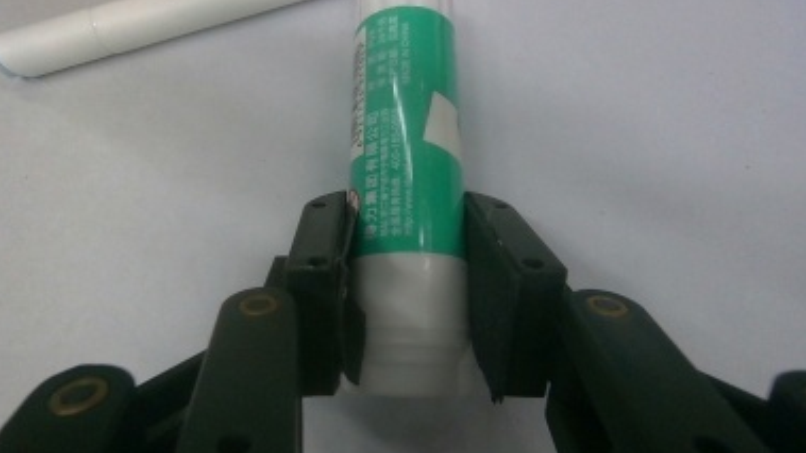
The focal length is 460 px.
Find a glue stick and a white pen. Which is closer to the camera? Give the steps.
Glue stick: at (407, 264), depth ≈ 8.5 cm
White pen: at (113, 28), depth ≈ 12.3 cm
Depths: 8.5 < 12.3
Closer to the camera: glue stick
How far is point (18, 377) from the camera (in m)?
0.108
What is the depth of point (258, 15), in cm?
13.2
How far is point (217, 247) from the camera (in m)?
0.115
